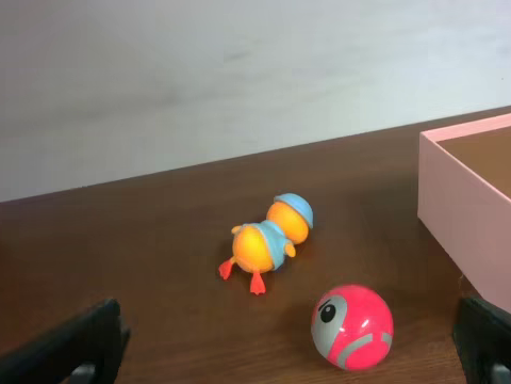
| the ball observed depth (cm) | 22.5 |
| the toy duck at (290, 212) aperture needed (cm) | 5.3 |
